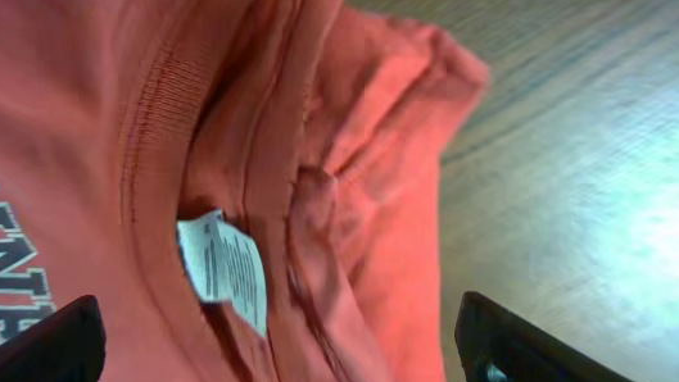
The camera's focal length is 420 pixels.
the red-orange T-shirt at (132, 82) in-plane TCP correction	Left: 0.063 meters, up: 0.028 meters.
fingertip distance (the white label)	0.095 meters.
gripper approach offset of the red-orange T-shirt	0.101 meters.
